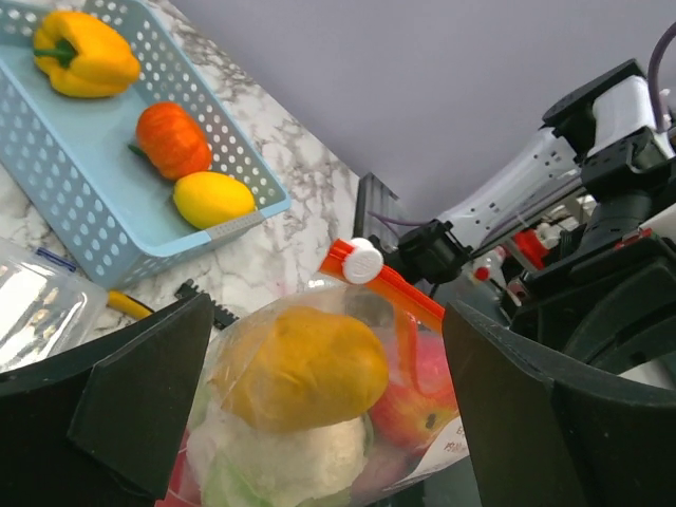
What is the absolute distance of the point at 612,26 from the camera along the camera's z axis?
26.94 inches

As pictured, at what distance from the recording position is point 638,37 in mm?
691

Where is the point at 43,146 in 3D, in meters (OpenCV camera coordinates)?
(-0.218, -0.083, 0.301)

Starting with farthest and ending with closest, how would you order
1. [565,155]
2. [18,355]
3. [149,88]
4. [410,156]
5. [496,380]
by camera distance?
[410,156] → [565,155] → [149,88] → [18,355] → [496,380]

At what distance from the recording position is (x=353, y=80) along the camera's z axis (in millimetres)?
772

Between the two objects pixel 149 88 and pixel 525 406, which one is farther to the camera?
pixel 149 88

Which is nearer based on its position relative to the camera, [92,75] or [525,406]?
[525,406]

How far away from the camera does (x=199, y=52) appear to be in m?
0.67

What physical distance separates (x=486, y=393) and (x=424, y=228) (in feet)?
1.68

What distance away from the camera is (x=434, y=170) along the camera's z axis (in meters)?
0.88

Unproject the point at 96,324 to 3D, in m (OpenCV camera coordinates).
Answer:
(-0.191, 0.052, 0.320)

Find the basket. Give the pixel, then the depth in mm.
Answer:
(63, 202), 313 mm

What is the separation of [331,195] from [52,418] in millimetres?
674

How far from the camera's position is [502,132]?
0.81 meters

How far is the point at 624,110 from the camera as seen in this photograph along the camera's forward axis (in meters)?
0.44

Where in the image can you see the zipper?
(407,297)

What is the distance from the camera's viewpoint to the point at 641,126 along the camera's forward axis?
0.37m

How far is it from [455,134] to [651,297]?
666mm

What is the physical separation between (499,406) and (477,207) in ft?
1.70
